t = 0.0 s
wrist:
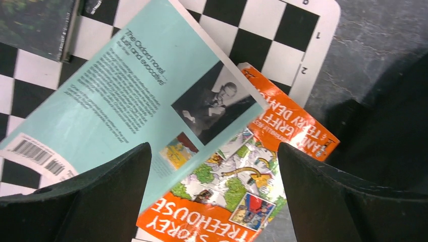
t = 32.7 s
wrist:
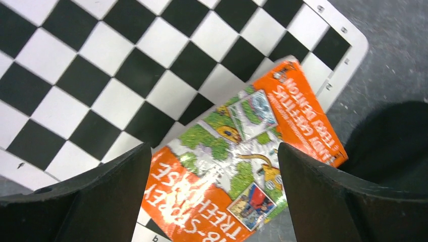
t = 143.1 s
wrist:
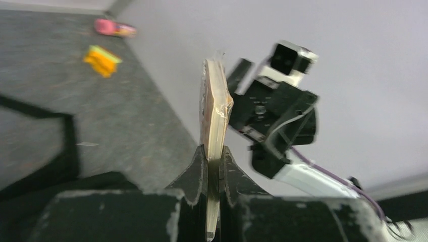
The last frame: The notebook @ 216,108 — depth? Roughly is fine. 4 inches from the camera.
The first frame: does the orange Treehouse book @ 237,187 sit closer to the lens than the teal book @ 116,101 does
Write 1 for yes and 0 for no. 0
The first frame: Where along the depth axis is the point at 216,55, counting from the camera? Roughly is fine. It's 7 inches away.
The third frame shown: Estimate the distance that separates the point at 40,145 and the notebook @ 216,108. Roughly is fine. Around 17 inches, point to point.
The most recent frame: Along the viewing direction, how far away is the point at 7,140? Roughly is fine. 14 inches from the camera.
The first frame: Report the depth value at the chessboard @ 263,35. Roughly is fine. 8 inches or so.
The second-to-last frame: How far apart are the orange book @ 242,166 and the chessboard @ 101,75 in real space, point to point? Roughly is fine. Somewhere around 6 inches.
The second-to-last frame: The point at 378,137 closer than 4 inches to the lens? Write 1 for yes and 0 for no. 0
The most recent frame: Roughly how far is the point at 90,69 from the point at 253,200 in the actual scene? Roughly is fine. Roughly 25 inches in a straight line.
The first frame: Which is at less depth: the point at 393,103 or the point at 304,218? The point at 304,218 is closest.
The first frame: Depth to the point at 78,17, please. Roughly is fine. Depth: 8 inches.
